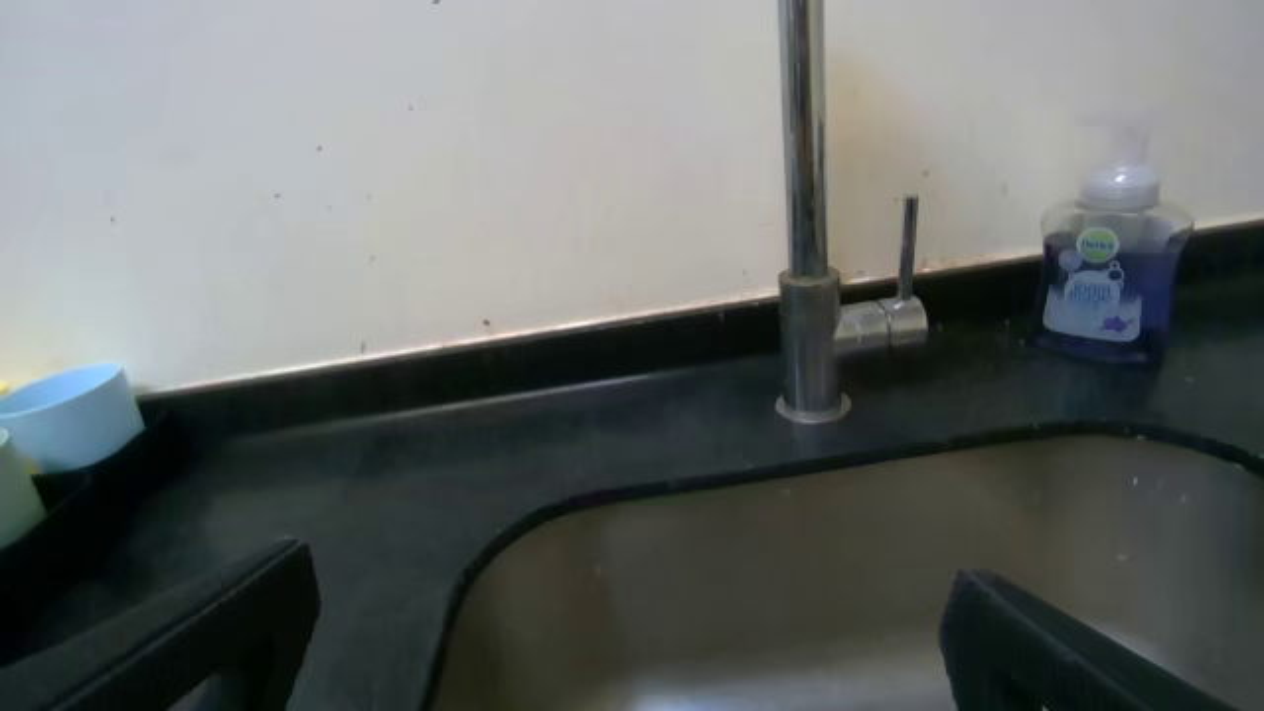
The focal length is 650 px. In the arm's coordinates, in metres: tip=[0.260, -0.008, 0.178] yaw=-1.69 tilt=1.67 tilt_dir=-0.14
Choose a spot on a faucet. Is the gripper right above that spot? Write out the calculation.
Faucet: pixel (800, 200)
Spot straight below the gripper: below the picture
Gap right in the picture ~ 0.067 m
Gap up in the picture ~ 0.279 m
Picture right, in the arm's axes = (cos(yaw), sin(yaw)) = (cos(-1.69), sin(-1.69)) = (-0.119, -0.993)
Picture up, in the arm's axes = (-sin(yaw), cos(yaw)) = (0.993, -0.119)
Move = gap right * picture right + gap up * picture up = 0.067 * (-0.119, -0.993) + 0.279 * (0.993, -0.119) = (0.269, -0.100) m
New position = tip + move = (0.260, -0.008) + (0.269, -0.100) = (0.529, -0.108) m
Length of the move = sqrt(0.269**2 + (-0.100)**2) = 0.287 m
Lined up (within 0.02 m)? 0.287 >= 0.02, so no
